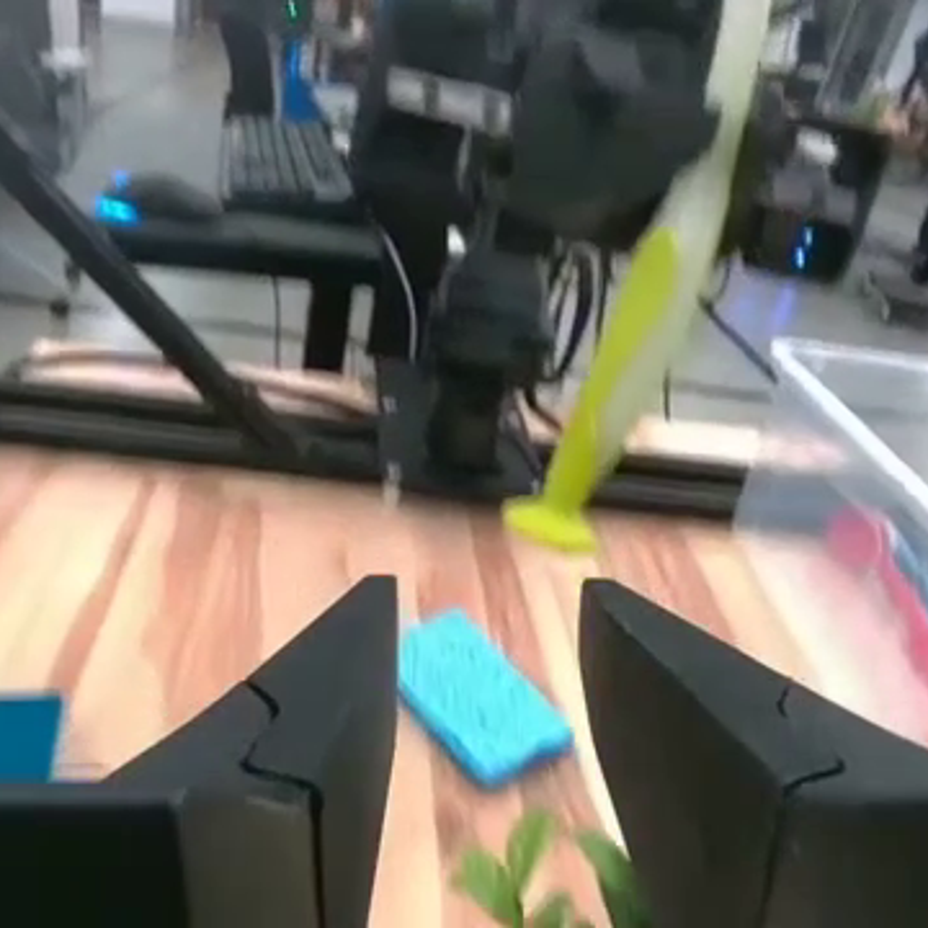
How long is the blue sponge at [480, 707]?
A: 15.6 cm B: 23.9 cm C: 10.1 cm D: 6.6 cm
C
